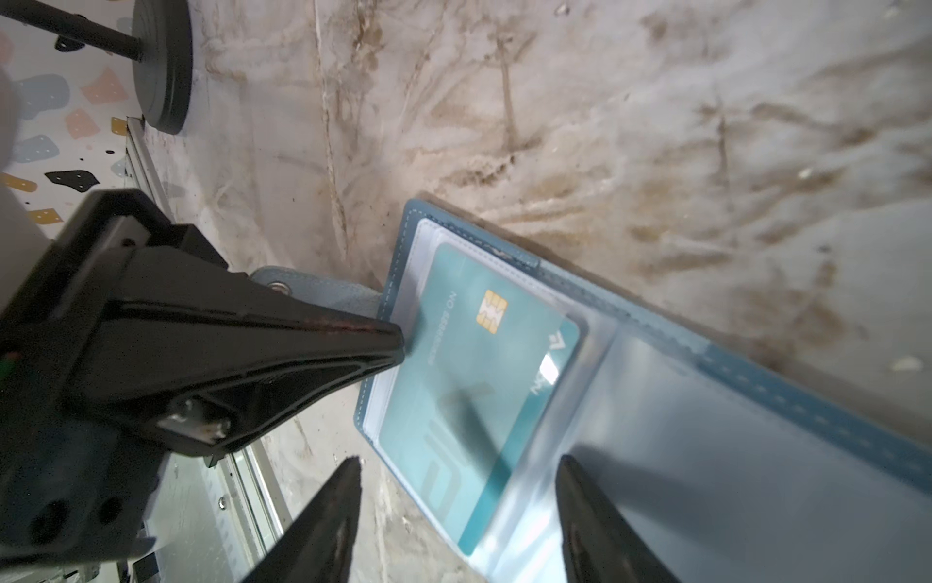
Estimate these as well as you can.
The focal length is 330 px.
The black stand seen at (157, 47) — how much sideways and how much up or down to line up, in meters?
Left: 0.245 m / up: 0.133 m.
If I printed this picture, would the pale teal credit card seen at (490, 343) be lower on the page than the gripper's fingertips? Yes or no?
No.
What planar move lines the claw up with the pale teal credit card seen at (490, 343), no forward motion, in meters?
Right: 0.009 m / up: 0.029 m.
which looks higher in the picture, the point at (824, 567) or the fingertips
The fingertips.
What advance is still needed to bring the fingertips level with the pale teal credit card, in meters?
Around 0.020 m.
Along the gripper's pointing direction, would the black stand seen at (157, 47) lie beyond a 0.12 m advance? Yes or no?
Yes.
